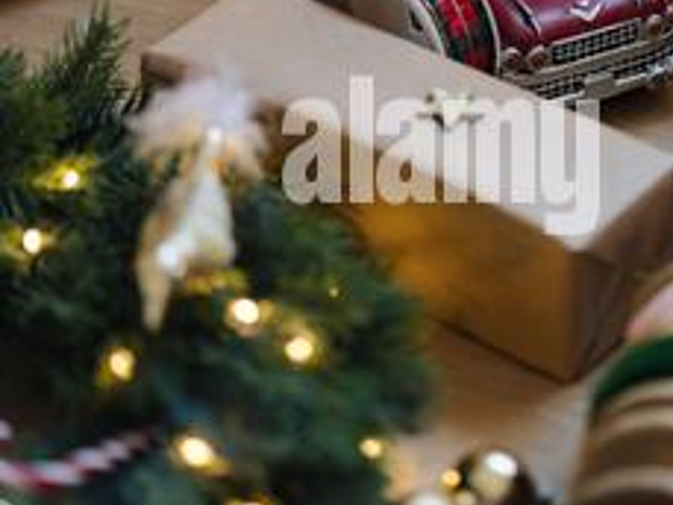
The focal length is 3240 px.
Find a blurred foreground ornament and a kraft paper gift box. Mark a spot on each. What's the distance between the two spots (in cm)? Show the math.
Blurred foreground ornament: pixel (195, 183), depth: about 109.5 cm
Kraft paper gift box: pixel (468, 236), depth: about 118.6 cm
Difference across the image: about 9.5 cm
Depth difference = 118.6 - 109.5 = 9.1 cm
Total distance = sqrt(difference across the image^2 + depth difference^2) = sqrt(9.5^2 + 9.1^2) = 13.2 cm
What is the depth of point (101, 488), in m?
1.054
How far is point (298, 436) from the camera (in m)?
1.071
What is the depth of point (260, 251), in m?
1.141
